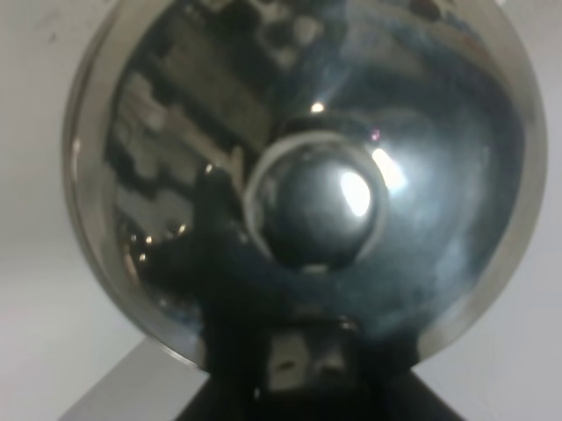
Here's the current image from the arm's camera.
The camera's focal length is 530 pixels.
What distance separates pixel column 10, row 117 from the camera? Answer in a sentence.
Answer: Measured from the camera, pixel column 10, row 117 is 0.196 m away.
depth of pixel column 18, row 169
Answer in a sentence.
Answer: As far as I can tell, pixel column 18, row 169 is 0.213 m from the camera.
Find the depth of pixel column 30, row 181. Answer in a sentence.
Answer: Pixel column 30, row 181 has a depth from the camera of 0.221 m.
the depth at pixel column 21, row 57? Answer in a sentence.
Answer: From the lens, pixel column 21, row 57 is about 0.183 m away.
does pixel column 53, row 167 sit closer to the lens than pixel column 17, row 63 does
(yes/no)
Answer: No.
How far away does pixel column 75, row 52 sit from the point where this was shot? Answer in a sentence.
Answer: Seen from the camera, pixel column 75, row 52 lies at a depth of 0.194 m.
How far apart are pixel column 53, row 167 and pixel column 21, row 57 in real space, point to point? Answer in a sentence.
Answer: The distance from pixel column 53, row 167 to pixel column 21, row 57 is 0.053 m.
